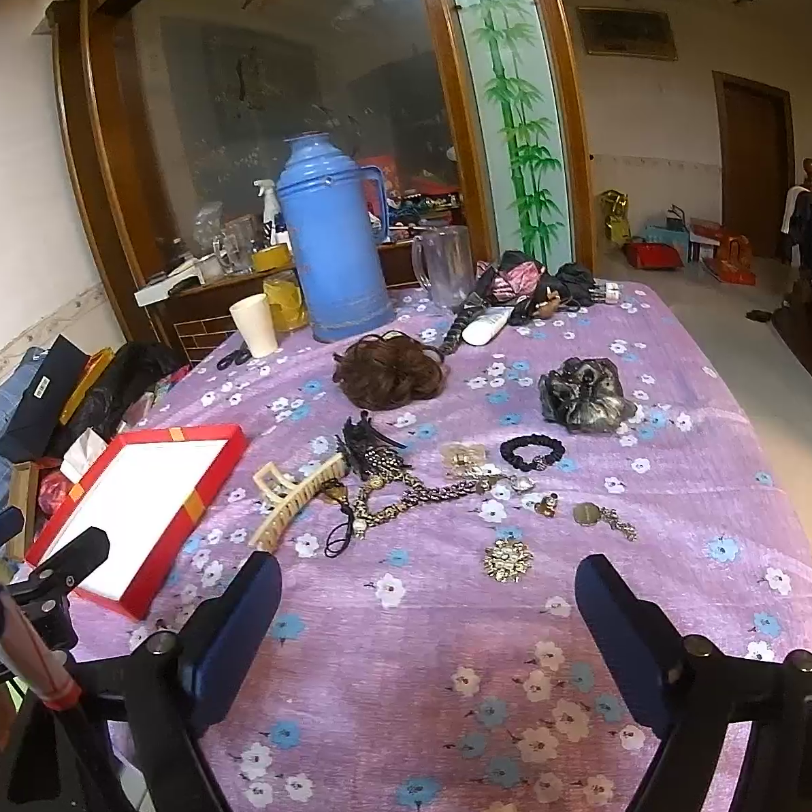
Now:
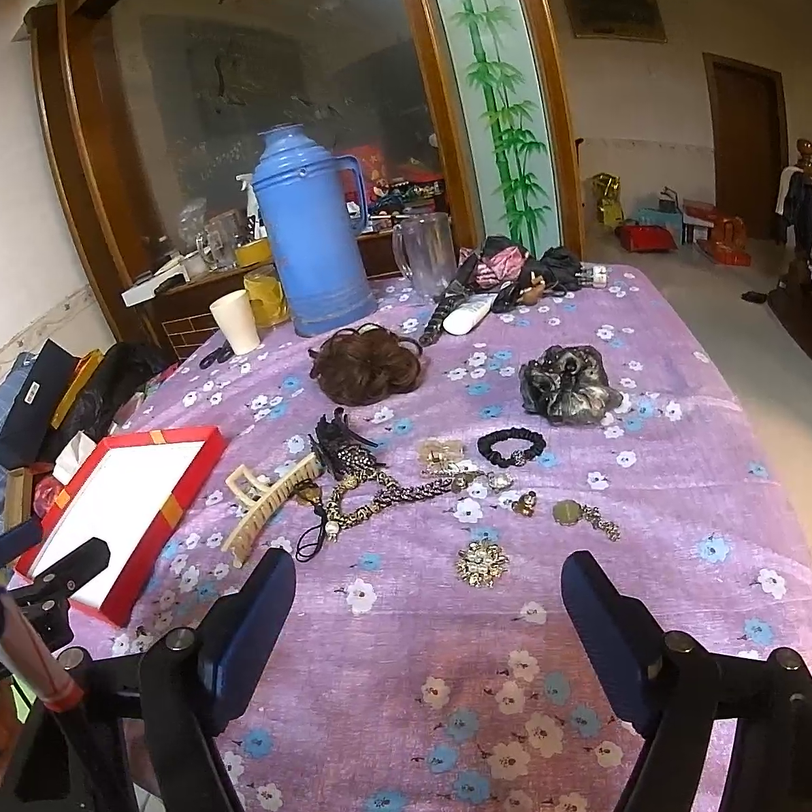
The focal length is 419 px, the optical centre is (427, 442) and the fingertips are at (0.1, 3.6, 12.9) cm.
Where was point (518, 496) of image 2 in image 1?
[540, 498]
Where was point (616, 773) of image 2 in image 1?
[639, 755]
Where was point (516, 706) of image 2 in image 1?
[543, 693]
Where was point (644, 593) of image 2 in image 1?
[660, 589]
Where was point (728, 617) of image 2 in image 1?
[739, 611]
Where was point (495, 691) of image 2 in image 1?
[523, 680]
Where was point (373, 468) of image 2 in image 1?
[399, 469]
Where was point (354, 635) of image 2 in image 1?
[384, 628]
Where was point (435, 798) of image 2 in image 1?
[467, 783]
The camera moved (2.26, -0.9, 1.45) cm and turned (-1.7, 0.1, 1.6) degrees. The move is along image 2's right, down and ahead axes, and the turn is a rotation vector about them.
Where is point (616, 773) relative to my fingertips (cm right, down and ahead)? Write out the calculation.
In image 1: (639, 755)
Lens distortion: too large to triangulate
Depth by eye ≈ 15.3 cm
Right of the camera ≈ 10.1 cm
Down from the camera ≈ 17.7 cm
Offset = (right, down, depth) - fingertips = (10.1, 17.7, 15.3) - (0.1, 3.6, 12.9) = (10.0, 14.1, 2.4) cm
Is that point where the fingertips would close? no
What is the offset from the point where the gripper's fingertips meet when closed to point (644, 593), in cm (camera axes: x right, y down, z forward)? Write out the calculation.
In image 1: (660, 589)
Lens distortion: large, but it has little effect on this depth
Without the rotation = (660, 589) rotated by (1.7, -0.1, -1.6) degrees = (661, 569)
Shift in y = 569 - 593 = -24 px
Pixels from centre = 569 - 442 = 127 px
Depth = (focal length * move down - pixels from centre * move ahead) / shift = (419 * (-0.9) - 127 * 1.45) / (-24) = (-377.1 - 184.15) / (-24) = -561.25 / (-24) = 23.4 cm
Right of the camera ≈ 14.2 cm
Down from the camera ≈ 9.9 cm
Offset = (right, down, depth) - fingertips = (14.2, 9.9, 23.4) - (0.1, 3.6, 12.9) = (14.1, 6.3, 10.5) cm
Is that point where the fingertips would close? no
